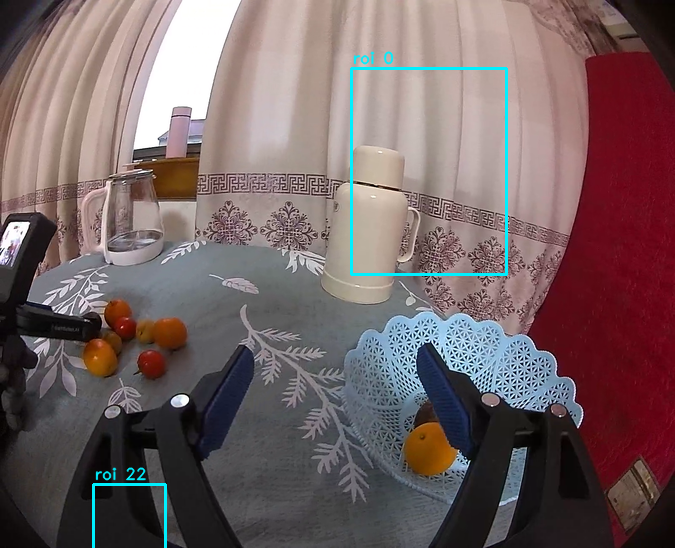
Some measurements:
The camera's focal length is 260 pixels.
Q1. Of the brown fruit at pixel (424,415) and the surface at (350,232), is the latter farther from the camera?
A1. yes

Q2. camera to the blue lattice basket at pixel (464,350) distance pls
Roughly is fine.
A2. 257 millimeters

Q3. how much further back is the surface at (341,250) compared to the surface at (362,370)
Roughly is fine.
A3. 197 millimeters

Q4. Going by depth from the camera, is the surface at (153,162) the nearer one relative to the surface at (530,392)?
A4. no

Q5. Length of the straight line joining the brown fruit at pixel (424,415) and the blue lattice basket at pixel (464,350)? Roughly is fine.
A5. 116 millimeters

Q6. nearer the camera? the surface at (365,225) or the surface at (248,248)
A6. the surface at (365,225)

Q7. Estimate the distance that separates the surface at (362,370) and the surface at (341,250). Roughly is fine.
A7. 232 millimeters

